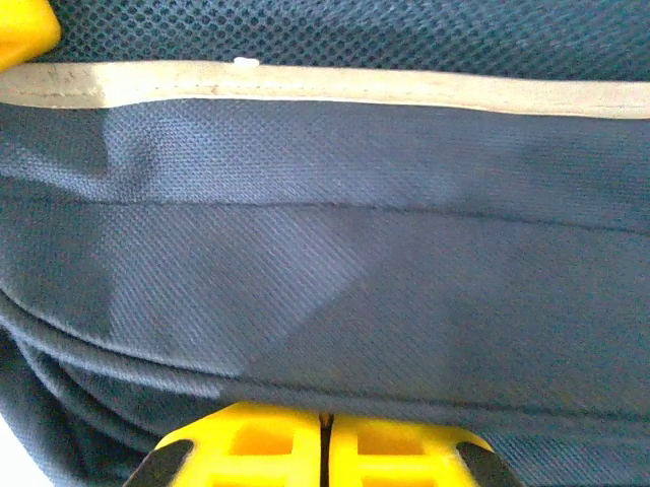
1. Find the distance between the point at (9, 254) and the camera.
78 millimeters.
2. Give me the direct distance from the point at (9, 254) to the point at (134, 96).
Around 40 millimeters, point to point.
3. Range to the point at (621, 164)?
I'd estimate 82 millimeters.
4. Distance of the point at (55, 131) relative to the point at (348, 301)?
Estimated: 68 millimeters.
5. Estimate depth: the point at (326, 163).
That's 78 millimeters.
6. Let me check the distance from the point at (621, 164) to the point at (380, 305).
It comes to 59 millimeters.
7. how about the point at (134, 96), is it farther than 200 millimeters from the camera
Answer yes or no.
No
